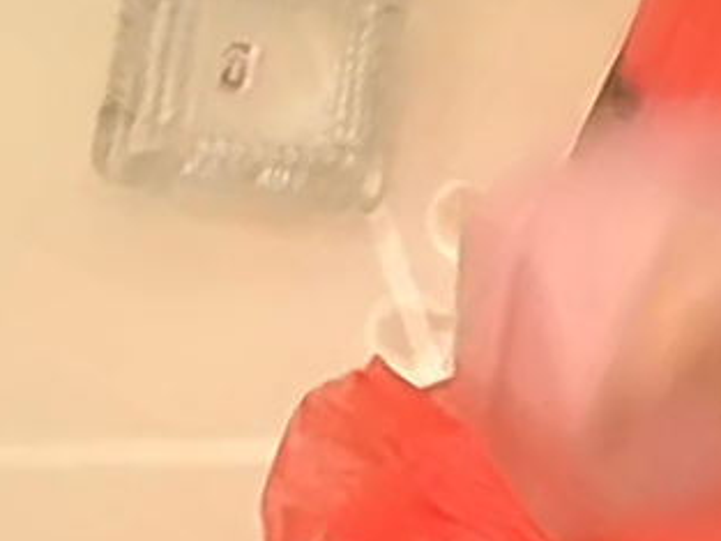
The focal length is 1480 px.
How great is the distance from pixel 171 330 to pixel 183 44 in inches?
6.04

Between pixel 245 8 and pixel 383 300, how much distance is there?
6.92 inches

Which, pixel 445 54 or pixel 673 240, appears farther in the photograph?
pixel 445 54

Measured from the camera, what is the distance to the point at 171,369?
0.79m

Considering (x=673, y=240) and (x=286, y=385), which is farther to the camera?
(x=286, y=385)

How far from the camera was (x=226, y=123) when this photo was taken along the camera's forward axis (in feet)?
2.63

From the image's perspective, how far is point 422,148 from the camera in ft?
2.56

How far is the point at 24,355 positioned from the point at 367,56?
242mm

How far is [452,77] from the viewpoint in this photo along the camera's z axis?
30.82 inches

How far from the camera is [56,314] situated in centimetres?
80.1

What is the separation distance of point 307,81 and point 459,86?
8.5cm

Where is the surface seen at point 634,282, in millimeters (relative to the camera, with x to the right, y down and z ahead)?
(56, 2, 302)

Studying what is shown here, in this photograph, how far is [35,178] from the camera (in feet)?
2.67

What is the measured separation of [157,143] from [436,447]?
20.23 inches

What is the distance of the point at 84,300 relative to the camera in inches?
31.55

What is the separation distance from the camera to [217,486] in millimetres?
768

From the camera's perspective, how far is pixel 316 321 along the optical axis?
781mm

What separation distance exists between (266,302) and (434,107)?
0.14 meters

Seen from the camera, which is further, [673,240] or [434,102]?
[434,102]

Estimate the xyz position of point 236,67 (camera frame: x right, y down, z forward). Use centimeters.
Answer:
(-6.6, -10.8, 79.4)

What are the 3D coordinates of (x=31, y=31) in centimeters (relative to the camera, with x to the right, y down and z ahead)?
(-18.2, -13.3, 82.6)
